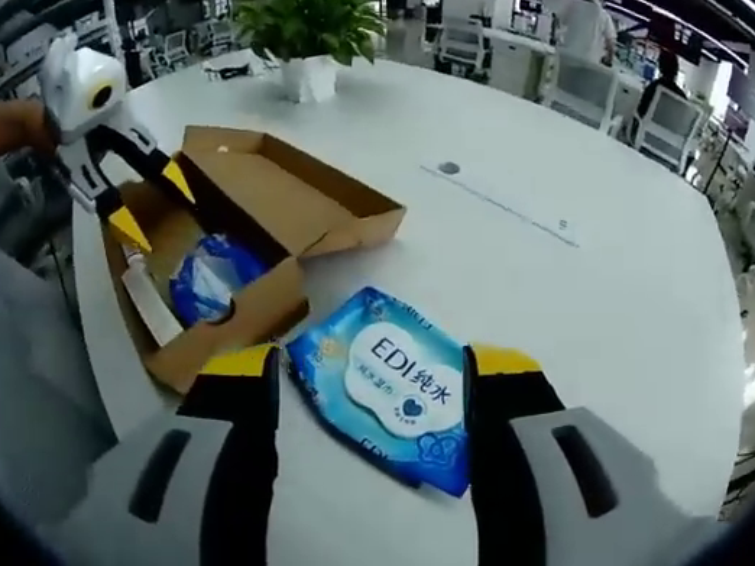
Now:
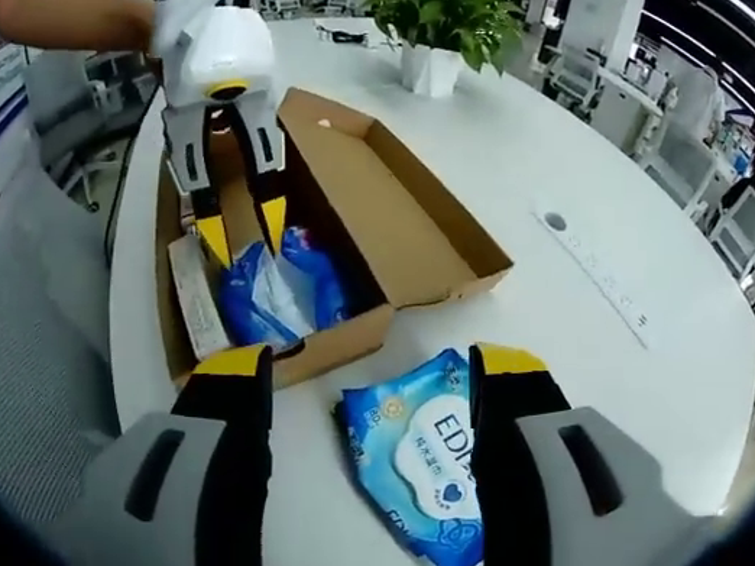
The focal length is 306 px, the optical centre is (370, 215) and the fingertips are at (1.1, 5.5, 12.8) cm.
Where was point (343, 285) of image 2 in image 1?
[259, 262]
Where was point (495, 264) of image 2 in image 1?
[379, 207]
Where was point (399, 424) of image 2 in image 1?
[340, 359]
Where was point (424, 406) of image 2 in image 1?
[357, 338]
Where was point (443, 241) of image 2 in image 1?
[332, 204]
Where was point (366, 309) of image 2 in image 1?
[274, 265]
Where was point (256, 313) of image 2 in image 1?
[200, 303]
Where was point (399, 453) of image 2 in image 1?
[349, 384]
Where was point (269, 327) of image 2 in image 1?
[212, 310]
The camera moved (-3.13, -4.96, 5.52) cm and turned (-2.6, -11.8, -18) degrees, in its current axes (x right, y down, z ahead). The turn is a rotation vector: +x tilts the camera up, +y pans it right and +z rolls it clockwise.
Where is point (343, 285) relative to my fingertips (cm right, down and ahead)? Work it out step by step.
Match in image 1: (259, 262)
Lens distortion: small
Corrected for the turn = (259, 262) rotated by (2.6, 11.8, 18) degrees = (319, 221)
Shift in y = 221 - 285 = -64 px
Pixels from centre = 221 - 215 = 6 px
Depth = (focal length * move down - pixels from centre * move ahead) / shift = (306 * (-4.96) - 6 * 5.52) / (-64) = (-1517.76 - 33.12) / (-64) = -1550.88 / (-64) = 24.2 cm
Right of the camera: about -2.2 cm
Down from the camera: about 5.7 cm
Offset = (right, down, depth) - fingertips = (-2.2, 5.7, 24.2) - (1.1, 5.5, 12.8) = (-3.3, 0.2, 11.4) cm
Is that point where the fingertips would close? no
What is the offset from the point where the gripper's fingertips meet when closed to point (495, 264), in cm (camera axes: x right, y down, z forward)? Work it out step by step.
Match in image 1: (379, 207)
Lens distortion: too large to triangulate
Depth: about 29.5 cm
Right of the camera: about 13.0 cm
Down from the camera: about 5.1 cm
Offset = (right, down, depth) - fingertips = (13.0, 5.1, 29.5) - (1.1, 5.5, 12.8) = (11.9, -0.4, 16.7) cm
Is that point where the fingertips would close? no
